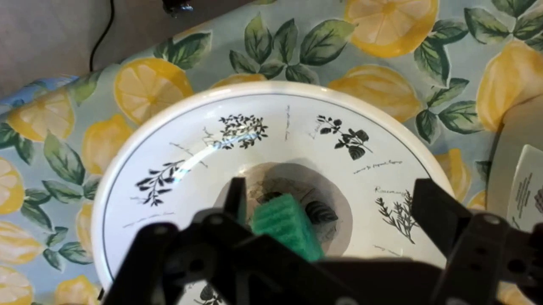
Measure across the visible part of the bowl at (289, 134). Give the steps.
Actual size ≈ 27.9 cm
Edges: (97, 191), (440, 167)
Size in pixels = √((440 - 97)² + (191 - 167)²) = 344 px
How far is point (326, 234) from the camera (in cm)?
33.4
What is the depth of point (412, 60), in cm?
27.9
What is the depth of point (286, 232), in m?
0.264
